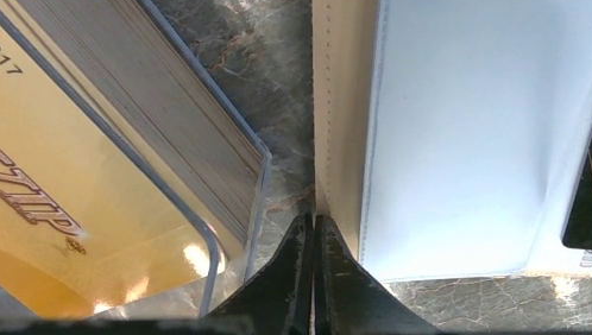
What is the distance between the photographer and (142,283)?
11.8 cm

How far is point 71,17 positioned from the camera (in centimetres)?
9.3

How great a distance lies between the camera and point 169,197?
0.10 m

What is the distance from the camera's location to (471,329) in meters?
0.18

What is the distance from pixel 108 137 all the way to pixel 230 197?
1.17 inches

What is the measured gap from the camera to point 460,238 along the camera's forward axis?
0.467 feet

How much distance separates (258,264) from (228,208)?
5.7cm

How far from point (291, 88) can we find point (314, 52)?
0.01 meters

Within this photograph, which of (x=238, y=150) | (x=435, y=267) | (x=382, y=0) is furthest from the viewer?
(x=435, y=267)

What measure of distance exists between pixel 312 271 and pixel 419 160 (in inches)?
1.66

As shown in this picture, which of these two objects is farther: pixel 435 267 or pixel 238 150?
pixel 435 267

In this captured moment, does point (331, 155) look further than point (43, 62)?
Yes

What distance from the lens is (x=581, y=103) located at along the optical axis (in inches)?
4.52

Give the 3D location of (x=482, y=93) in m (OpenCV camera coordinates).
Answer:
(0.043, -0.017, 0.115)

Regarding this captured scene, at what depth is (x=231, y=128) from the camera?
0.420 feet

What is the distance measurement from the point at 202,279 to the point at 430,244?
0.215 feet

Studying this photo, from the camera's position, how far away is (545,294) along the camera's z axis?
163 mm

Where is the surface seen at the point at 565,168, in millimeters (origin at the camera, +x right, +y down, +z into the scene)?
(68, 0, 126)

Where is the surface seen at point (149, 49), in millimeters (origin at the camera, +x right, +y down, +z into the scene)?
(-31, -25, 111)

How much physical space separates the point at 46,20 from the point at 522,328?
0.557 feet

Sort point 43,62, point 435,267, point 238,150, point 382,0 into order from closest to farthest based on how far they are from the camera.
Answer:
point 43,62, point 382,0, point 238,150, point 435,267

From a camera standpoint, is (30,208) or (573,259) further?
(573,259)

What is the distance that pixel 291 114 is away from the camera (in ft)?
0.43
